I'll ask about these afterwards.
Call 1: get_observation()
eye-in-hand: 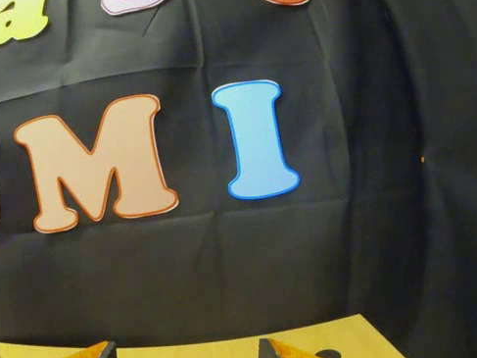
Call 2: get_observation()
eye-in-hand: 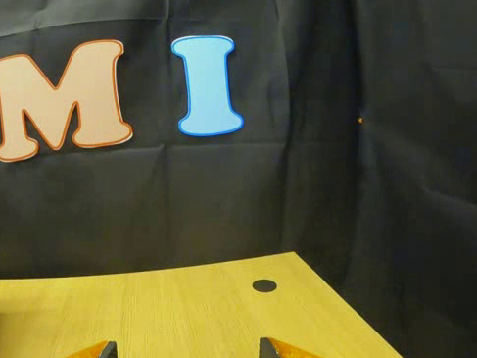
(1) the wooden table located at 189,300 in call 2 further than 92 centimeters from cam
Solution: No
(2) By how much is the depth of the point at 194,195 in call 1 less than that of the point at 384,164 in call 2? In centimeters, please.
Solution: 15.9 centimeters
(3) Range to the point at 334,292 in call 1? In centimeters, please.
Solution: Approx. 71.4 centimeters
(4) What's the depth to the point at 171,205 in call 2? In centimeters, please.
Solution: Approx. 77.8 centimeters
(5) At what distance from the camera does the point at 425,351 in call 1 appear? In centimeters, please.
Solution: Approx. 69.8 centimeters
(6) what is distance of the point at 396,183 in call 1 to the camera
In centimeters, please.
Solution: Approx. 74.1 centimeters
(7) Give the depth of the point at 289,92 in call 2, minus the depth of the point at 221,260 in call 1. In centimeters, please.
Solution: 13.9 centimeters
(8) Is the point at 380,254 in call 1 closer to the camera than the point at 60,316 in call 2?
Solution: No
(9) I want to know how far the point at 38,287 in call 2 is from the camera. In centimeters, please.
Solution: Approx. 62.0 centimeters
